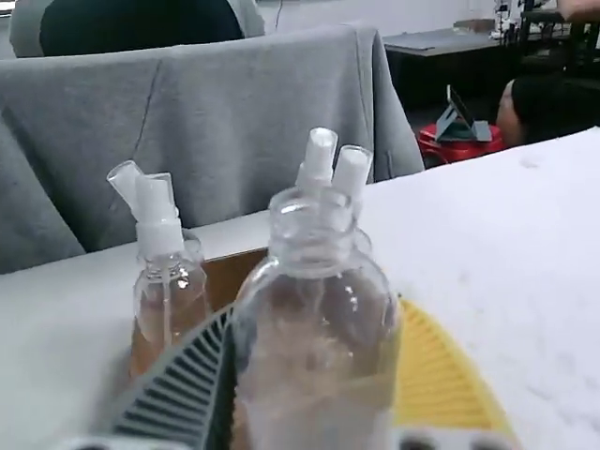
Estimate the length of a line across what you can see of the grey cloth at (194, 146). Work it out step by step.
Actual span ≈ 19.2 cm
Endpoints: (171, 48), (212, 222)
Apparent span = sqrt((212 - 171)^2 + (222 - 48)^2) = 179 px
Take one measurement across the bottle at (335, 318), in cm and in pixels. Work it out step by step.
Actual span ≈ 4.2 cm
Endpoints: (232, 318), (399, 318)
Apparent span = 399 - 232 = 167 px
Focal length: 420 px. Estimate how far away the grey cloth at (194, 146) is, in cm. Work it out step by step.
Depth = focal length * actual span / apparent span = 420 * 19.2 / 179 = 45.1 cm
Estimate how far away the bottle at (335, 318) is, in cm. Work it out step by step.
Depth = focal length * actual span / apparent span = 420 * 4.2 / 167 = 10.6 cm
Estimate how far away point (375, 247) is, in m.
0.427
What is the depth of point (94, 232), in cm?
47.3
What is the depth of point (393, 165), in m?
0.584
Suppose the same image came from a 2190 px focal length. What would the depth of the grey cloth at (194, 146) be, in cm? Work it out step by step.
Depth = focal length * actual span / apparent span = 2190 * 19.2 / 179 = 234.9 cm
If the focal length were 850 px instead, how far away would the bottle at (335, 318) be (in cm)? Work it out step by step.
Depth = focal length * actual span / apparent span = 850 * 4.2 / 167 = 21.4 cm
